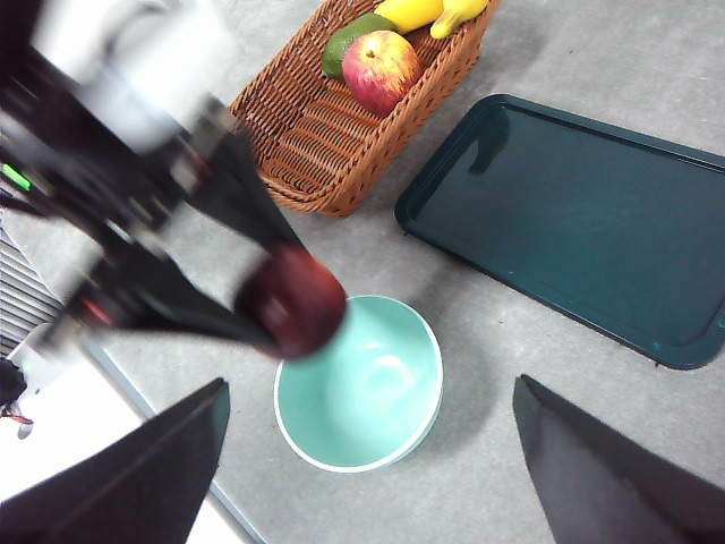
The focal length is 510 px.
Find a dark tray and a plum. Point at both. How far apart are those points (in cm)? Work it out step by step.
Dark tray: pixel (577, 220), depth ≈ 39.6 cm
Plum: pixel (297, 302), depth ≈ 23.1 cm
Offset across the image ≈ 20.0 cm
Depth offset = 39.6 − 23.1 = 16.5 cm
Total distance = √(offset across the image² + depth offset²) = √(20.0² + 16.5²) = 25.9 cm
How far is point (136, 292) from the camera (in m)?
0.202
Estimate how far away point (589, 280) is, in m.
0.370
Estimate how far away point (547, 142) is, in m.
0.442
